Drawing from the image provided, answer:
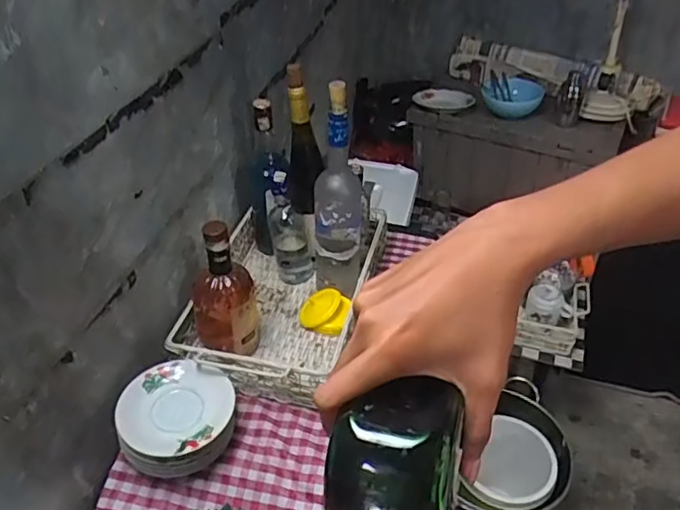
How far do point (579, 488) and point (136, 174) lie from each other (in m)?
1.48

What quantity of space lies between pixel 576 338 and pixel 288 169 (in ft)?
2.91

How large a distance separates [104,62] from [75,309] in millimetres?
283

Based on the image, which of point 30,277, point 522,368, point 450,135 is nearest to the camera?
point 30,277

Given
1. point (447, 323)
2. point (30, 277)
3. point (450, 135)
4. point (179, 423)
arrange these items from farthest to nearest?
point (450, 135), point (179, 423), point (30, 277), point (447, 323)

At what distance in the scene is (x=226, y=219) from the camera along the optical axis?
1.05 m

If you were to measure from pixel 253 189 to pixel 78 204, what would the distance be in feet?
1.32

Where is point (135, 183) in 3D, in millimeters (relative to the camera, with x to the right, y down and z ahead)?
(-264, -92, 748)

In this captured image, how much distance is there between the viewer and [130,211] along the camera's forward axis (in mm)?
749

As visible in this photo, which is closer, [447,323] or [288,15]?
[447,323]

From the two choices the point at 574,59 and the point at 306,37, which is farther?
the point at 574,59

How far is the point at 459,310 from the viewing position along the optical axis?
30.7 centimetres

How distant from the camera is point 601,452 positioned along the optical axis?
5.515 feet

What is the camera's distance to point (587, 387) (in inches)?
70.62

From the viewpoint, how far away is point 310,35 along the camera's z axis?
127.9 cm

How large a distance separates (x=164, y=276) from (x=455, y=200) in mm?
1143

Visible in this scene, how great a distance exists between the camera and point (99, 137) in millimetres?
656

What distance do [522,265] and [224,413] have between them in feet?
1.83

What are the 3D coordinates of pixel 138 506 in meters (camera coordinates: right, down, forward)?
(-0.259, 0.323, 0.744)

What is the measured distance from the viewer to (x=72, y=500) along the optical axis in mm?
714

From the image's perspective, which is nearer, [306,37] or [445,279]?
[445,279]

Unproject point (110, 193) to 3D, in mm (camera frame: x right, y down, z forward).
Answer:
(-277, -74, 699)

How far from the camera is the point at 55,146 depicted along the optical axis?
0.59 m
